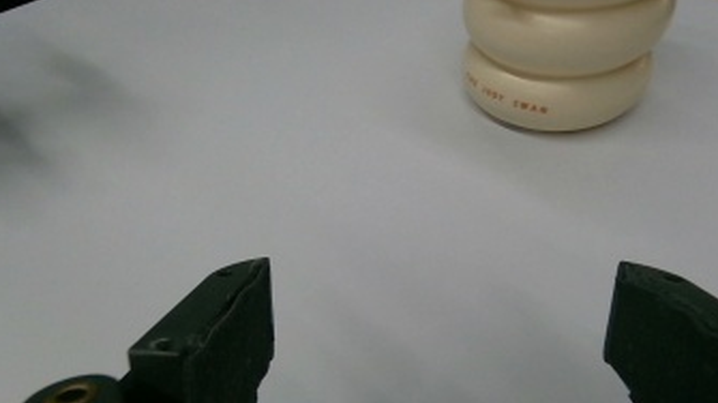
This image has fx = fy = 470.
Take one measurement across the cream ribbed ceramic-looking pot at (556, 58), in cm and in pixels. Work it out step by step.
Actual size ≈ 9.2 cm
Edge pixels: (466, 62), (650, 62)
Size in the image = 650 − 466 = 184 px
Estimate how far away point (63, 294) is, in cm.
21.5
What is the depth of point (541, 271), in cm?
19.5
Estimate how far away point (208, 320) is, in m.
0.073
